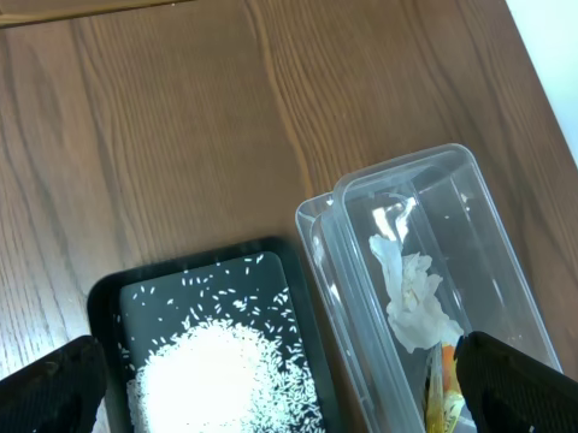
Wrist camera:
### The rice at x=217, y=379 — depth, in mm?
365 millimetres

### how far apart the spot at pixel x=379, y=256 and the rice at x=217, y=379
I need it in mm.
196 millimetres

### Give the 3D distance separating the spot at pixel x=111, y=369 and the spot at pixel x=224, y=81. I need it in mm.
313 millimetres

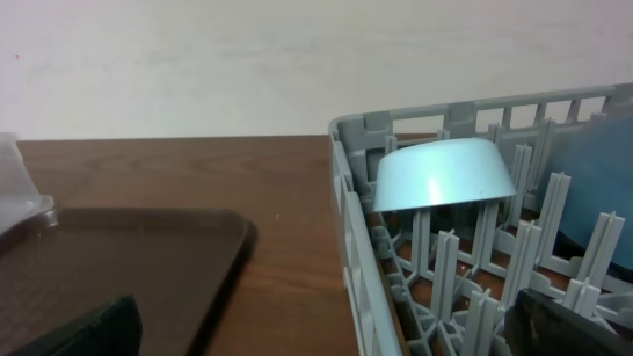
### The grey lattice plastic rack at x=358, y=229 — depth, in mm?
220 millimetres

### how far apart the grey lattice plastic rack at x=358, y=229 and the spot at pixel x=358, y=84
I need it in mm.
403 millimetres

### Give the 3D distance separating the spot at pixel x=239, y=259 and the spot at pixel x=631, y=94. I need it in mm.
463 millimetres

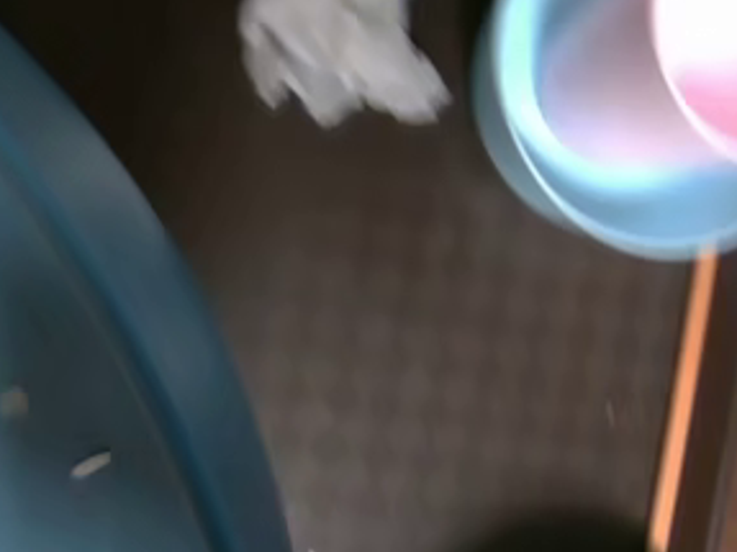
### The crumpled tissue at x=327, y=14 — depth, in mm?
277 millimetres

### how far apart the spot at pixel x=650, y=68 and the crumpled tissue at x=327, y=14
I need it in mm.
104 millimetres

### Give the 3D distance separating the spot at pixel x=258, y=388 and the spot at pixel x=486, y=507. I need it in mm.
96 millimetres

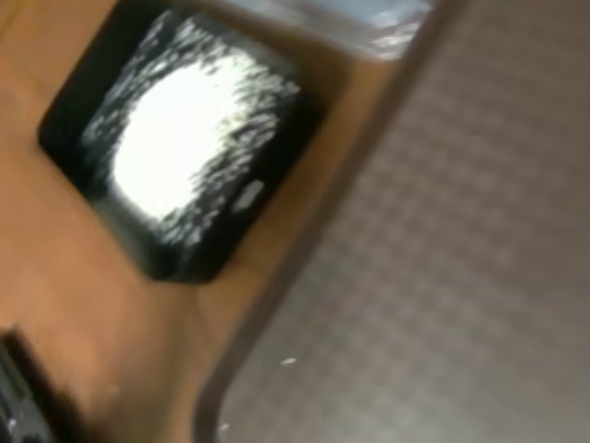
### The spot at pixel x=545, y=6 — depth, in mm?
397 millimetres

### how far apart the spot at pixel x=38, y=195 and the spot at pixel x=545, y=6
I need it in mm.
515 millimetres

### Give the 3D distance separating the spot at pixel x=16, y=420 and the spot at pixel x=393, y=142. I need it in mm.
394 millimetres

